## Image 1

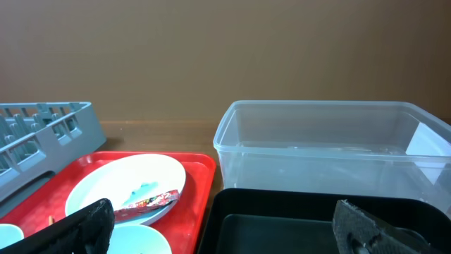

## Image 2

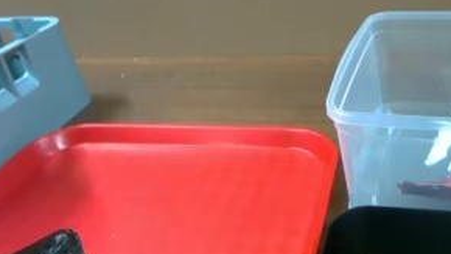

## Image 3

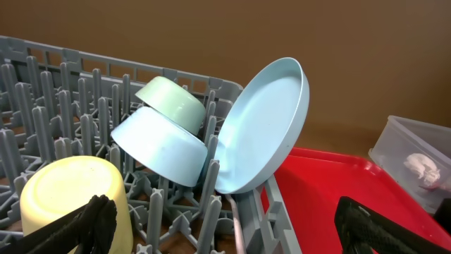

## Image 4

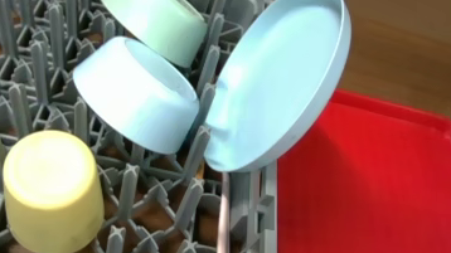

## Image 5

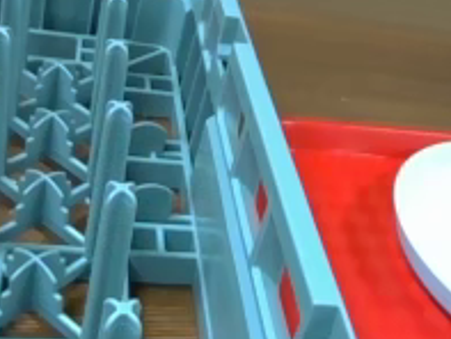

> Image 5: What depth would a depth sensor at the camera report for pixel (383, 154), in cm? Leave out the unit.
47.0
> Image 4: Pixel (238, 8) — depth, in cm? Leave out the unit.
54.8
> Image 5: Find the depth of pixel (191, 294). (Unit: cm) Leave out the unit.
35.1
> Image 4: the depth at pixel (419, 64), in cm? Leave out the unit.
66.7
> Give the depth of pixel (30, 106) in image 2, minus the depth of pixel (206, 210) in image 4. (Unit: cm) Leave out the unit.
13.8
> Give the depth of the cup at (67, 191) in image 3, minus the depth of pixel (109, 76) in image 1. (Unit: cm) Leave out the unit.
-48.9
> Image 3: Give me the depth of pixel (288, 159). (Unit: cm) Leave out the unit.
44.9
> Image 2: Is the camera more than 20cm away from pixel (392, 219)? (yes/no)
Yes
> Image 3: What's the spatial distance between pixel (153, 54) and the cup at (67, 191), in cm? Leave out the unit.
47.1
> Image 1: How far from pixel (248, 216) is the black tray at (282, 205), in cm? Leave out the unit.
5.1
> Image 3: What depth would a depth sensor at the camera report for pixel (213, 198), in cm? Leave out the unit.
20.7
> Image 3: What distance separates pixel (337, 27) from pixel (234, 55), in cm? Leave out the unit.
25.7
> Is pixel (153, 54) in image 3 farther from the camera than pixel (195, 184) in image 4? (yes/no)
Yes
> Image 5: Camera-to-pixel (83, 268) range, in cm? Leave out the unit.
32.8
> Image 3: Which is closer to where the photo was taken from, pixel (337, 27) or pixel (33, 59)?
pixel (33, 59)
